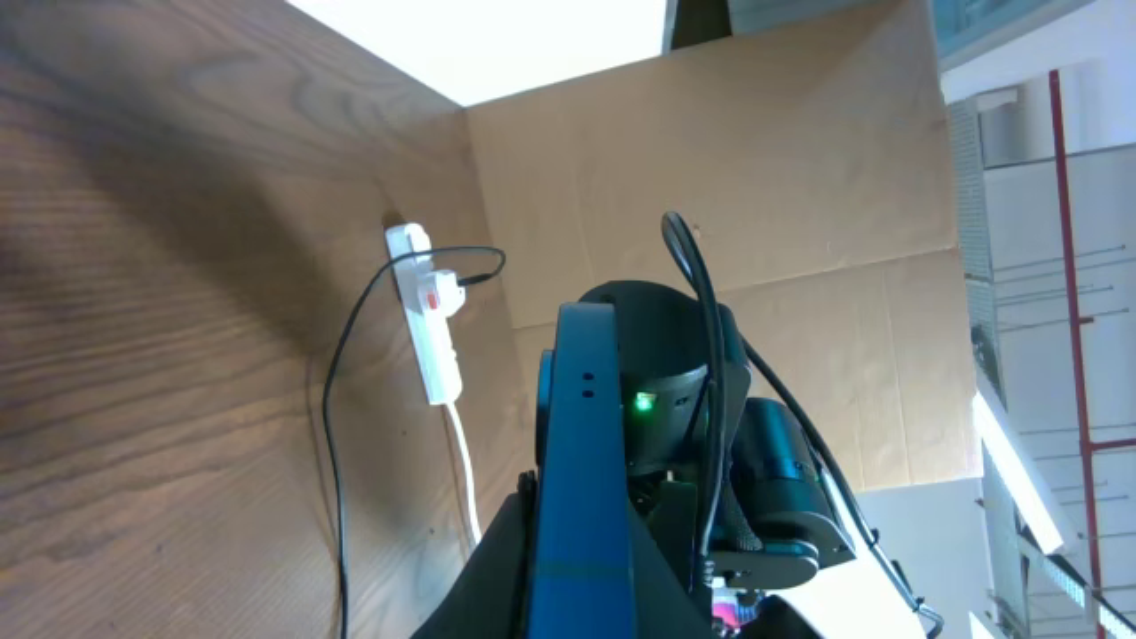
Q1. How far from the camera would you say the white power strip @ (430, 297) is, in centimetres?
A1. Around 62.6cm

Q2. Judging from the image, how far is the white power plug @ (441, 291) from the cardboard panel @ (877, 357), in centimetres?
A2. Around 75.8cm

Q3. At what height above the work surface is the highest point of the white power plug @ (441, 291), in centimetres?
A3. Around 5.5cm

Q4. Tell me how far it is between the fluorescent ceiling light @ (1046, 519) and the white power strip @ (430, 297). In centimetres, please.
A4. Around 294.8cm

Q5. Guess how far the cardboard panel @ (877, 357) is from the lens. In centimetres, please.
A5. Around 98.0cm

